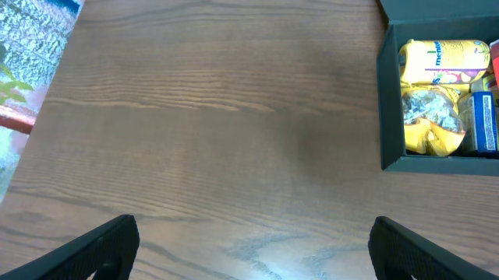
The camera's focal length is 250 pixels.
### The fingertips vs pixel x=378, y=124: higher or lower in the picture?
lower

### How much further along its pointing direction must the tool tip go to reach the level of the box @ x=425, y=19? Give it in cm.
28.1 centimeters

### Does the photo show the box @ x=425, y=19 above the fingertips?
yes

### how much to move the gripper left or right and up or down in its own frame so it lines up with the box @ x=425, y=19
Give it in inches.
right: 8.6 inches, up: 2.7 inches

